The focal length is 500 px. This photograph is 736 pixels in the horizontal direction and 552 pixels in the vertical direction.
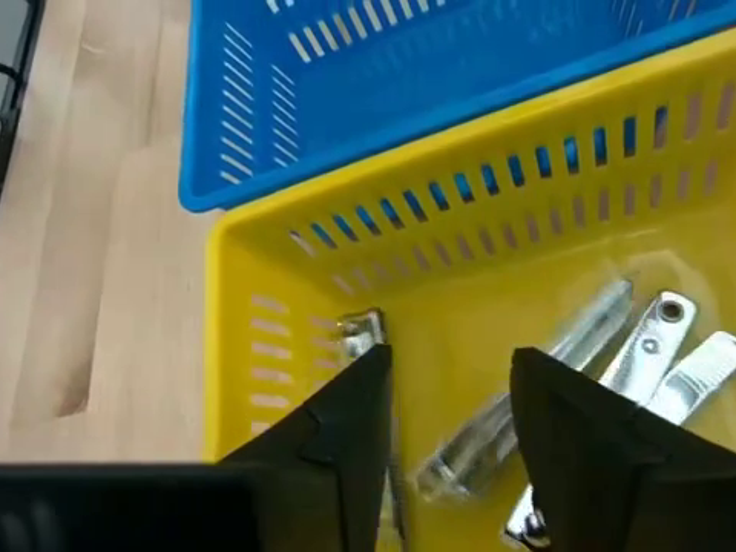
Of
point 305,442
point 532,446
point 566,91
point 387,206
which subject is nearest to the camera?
point 305,442

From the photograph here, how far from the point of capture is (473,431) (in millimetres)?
140

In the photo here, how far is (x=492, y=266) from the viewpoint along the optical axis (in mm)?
158

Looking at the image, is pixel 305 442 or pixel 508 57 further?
pixel 508 57

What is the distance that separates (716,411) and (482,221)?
0.079 meters

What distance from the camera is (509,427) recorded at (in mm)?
136

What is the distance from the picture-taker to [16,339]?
9.93 inches

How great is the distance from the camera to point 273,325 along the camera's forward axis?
0.467 feet

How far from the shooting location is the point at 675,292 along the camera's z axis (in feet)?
0.437

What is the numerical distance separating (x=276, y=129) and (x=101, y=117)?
0.152 m

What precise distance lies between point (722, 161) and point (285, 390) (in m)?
0.131

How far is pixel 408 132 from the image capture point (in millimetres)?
123

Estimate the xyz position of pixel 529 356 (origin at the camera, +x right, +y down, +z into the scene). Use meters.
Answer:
(0.031, 0.015, 0.093)

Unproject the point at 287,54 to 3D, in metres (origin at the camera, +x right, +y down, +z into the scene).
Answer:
(-0.035, -0.096, 0.218)

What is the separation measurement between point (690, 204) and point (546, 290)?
0.156 ft

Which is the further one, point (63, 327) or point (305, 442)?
point (63, 327)

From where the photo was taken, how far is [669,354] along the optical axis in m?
0.125
